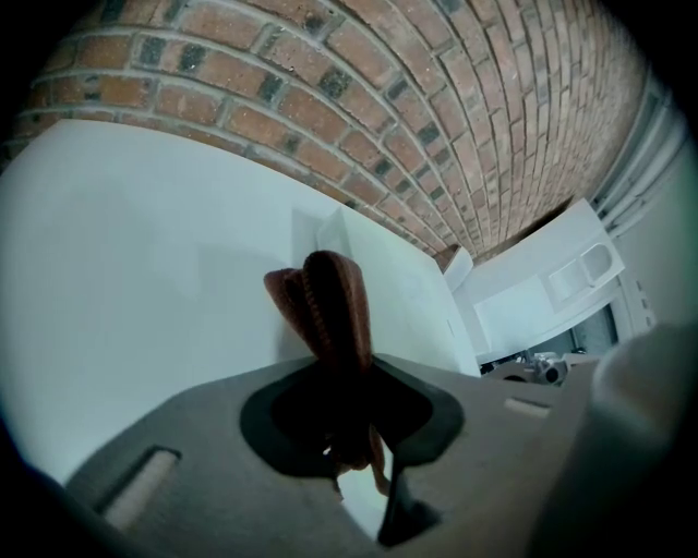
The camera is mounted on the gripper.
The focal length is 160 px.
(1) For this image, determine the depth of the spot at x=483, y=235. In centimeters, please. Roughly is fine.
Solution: 74 centimeters
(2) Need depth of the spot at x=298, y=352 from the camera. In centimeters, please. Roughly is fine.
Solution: 14 centimeters
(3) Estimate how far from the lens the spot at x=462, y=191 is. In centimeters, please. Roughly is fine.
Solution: 41 centimeters
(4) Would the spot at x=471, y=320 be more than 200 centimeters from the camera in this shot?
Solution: No
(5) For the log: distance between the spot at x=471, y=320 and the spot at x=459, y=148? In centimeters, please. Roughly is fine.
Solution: 115 centimeters
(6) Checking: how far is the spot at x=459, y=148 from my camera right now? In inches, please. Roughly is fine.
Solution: 11 inches
